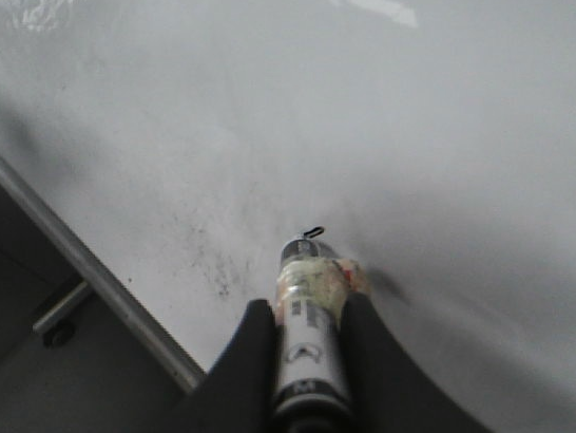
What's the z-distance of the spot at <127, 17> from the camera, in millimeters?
266 mm.
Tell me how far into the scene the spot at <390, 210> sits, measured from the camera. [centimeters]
18.8 cm.
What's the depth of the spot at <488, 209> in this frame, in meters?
0.166 m.
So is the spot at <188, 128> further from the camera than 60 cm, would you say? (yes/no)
No.
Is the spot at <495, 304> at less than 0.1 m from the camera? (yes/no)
No.
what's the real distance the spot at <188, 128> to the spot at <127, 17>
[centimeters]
7.1 cm.
